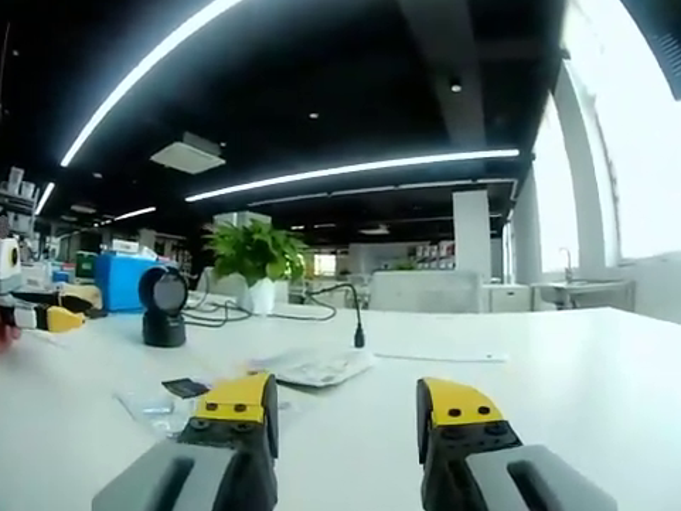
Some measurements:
| closer one (the surface at (582, 227), the surface at (370, 398)) | The surface at (370, 398). |
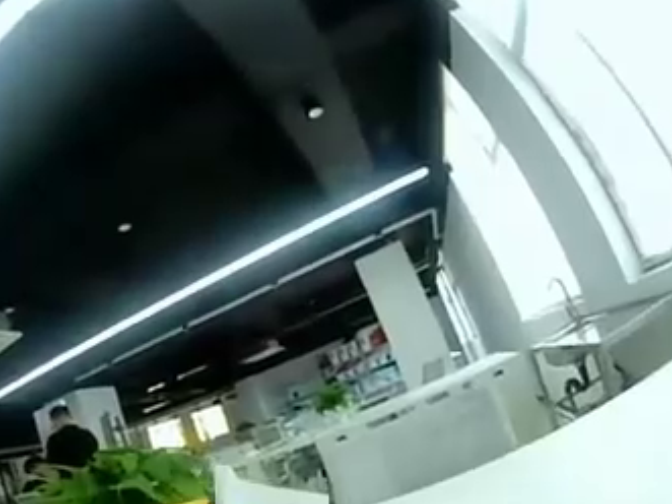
| closer one (the surface at (340, 114), the surface at (532, 70)) | The surface at (532, 70). |
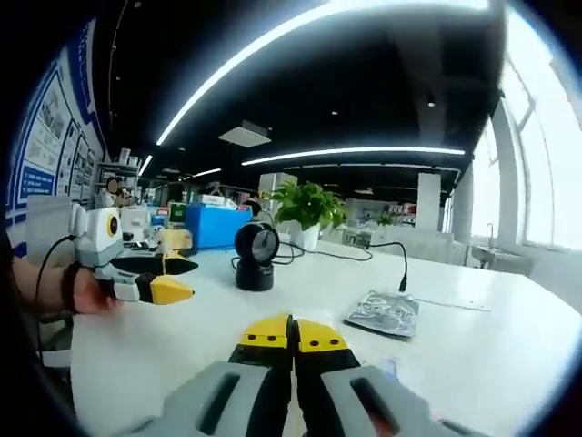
| closer one (the surface at (173, 128), the surface at (453, 151)) | The surface at (453, 151). |
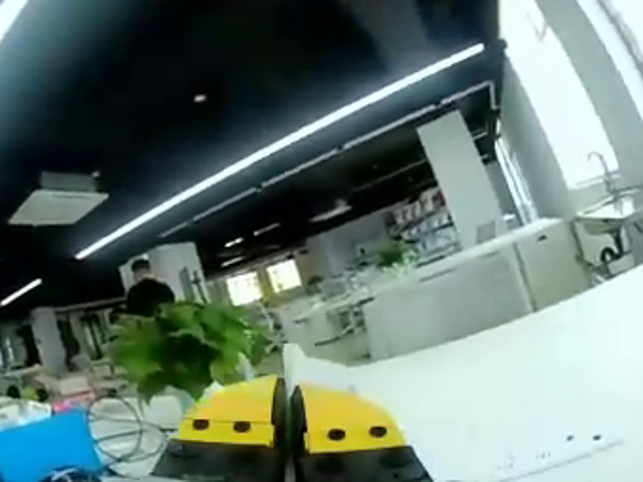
| closer one (the surface at (450, 365), the surface at (63, 179)) | The surface at (450, 365). |
